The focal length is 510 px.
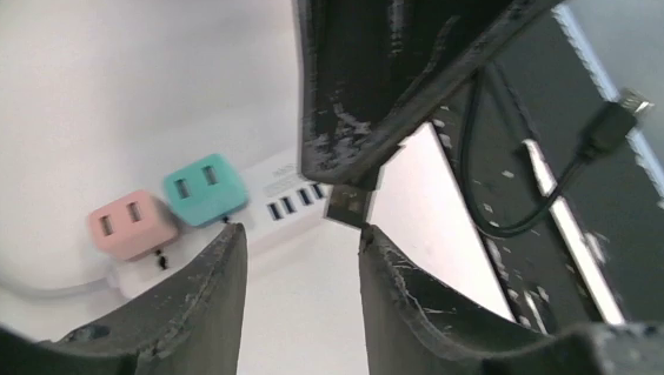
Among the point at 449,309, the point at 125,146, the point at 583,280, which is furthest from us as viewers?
the point at 125,146

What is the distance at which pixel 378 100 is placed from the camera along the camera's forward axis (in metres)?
0.122

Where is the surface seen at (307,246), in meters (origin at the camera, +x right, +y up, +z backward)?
(-0.018, -0.041, -0.356)

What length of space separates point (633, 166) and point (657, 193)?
0.023 metres

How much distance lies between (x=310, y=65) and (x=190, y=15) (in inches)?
13.36

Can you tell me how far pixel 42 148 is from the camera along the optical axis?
39.1 cm

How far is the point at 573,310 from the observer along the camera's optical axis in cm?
33.0

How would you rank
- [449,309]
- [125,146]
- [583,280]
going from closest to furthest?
[449,309]
[583,280]
[125,146]

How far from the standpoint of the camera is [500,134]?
36.9cm

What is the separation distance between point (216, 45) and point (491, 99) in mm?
222

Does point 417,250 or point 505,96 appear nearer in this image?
point 417,250

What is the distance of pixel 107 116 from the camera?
0.396 meters

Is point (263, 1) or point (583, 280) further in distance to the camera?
point (263, 1)

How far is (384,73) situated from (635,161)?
12.05 inches

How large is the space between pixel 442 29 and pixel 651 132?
32.1cm

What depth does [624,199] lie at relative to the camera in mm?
347

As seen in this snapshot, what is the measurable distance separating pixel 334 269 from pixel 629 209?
0.200 m

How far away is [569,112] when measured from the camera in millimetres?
368

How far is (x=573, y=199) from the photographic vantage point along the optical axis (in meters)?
0.350

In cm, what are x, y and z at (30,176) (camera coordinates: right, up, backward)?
(-23.8, 0.8, -38.5)

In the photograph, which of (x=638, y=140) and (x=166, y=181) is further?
(x=638, y=140)

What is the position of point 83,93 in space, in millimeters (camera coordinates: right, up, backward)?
(-206, 78, -405)

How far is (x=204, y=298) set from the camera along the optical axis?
3.54 inches
